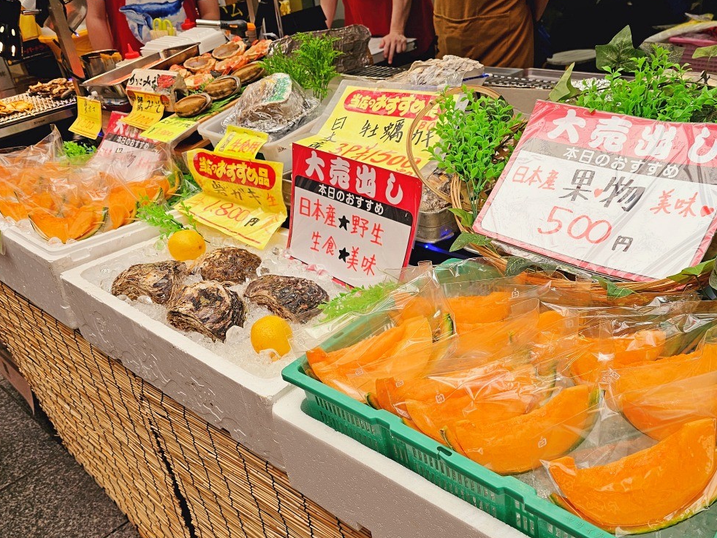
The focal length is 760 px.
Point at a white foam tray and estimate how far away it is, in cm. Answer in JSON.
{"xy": [176, 360], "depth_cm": 112.4}
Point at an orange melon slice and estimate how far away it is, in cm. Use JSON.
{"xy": [640, 481], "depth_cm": 74.0}
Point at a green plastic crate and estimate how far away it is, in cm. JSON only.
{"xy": [537, 507], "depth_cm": 72.7}
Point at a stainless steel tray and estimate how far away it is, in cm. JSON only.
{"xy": [5, 125], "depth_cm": 212.2}
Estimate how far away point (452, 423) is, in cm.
83.5
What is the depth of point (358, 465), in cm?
86.4
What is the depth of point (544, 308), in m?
0.978
